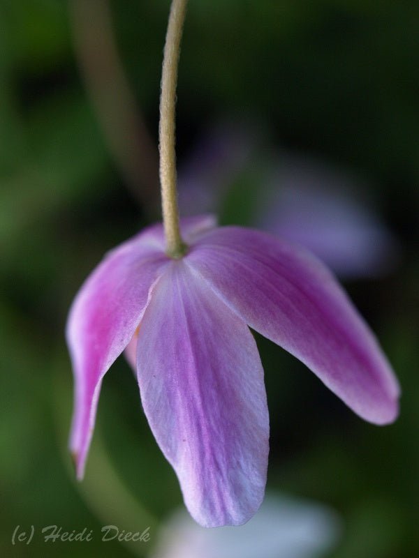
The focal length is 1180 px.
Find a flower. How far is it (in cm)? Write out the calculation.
Pixel: (218, 353)
Opposite edges: (67, 328), (397, 383)
Span in pixels = sqrt((397 - 67)**2 + (383 - 328)**2) = 335 px
True span ~ 3.7 cm
Distance from the camera = focal length * true span / span in pixels = 1180 * 3.7 / 335 = 13.0 cm
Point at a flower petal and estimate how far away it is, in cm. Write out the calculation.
Pixel: (204, 397)
Opposite edges: (174, 261), (233, 523)
Span in pixels = sqrt((233 - 174)**2 + (523 - 261)**2) = 269 px
True span ~ 2.8 cm
Distance from the camera = focal length * true span / span in pixels = 1180 * 2.8 / 269 = 12.3 cm
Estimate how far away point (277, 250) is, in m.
0.138
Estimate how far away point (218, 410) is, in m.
0.124
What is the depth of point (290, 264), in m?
0.138
